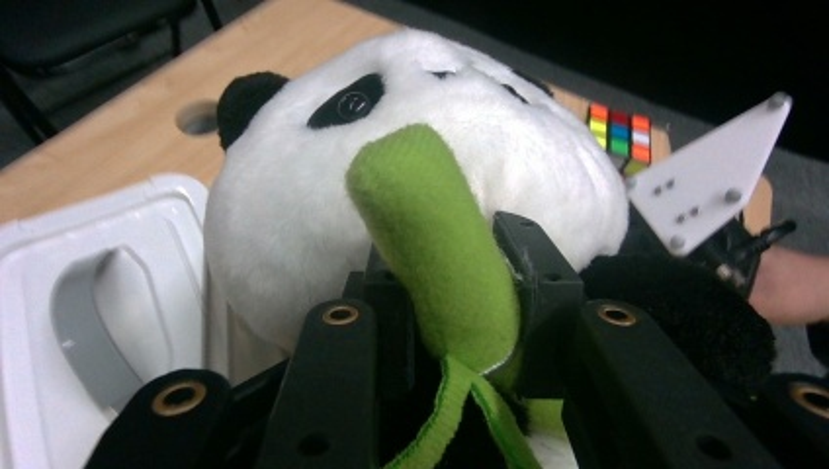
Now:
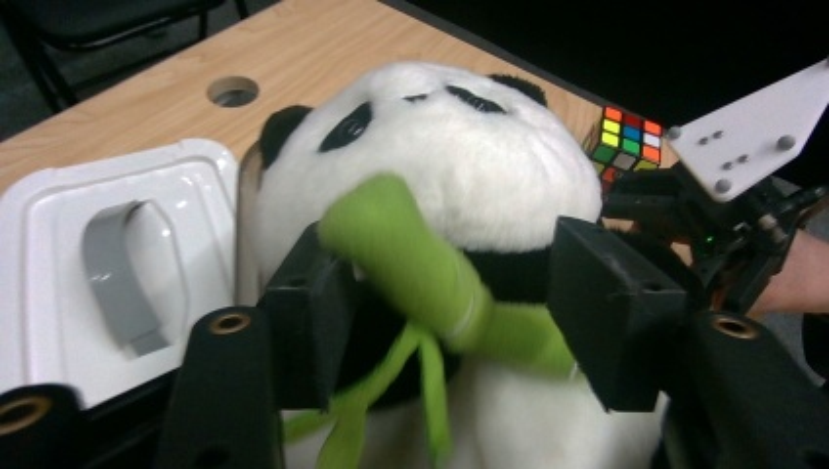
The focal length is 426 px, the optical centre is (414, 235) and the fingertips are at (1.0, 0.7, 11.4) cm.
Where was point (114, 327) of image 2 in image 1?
[92, 390]
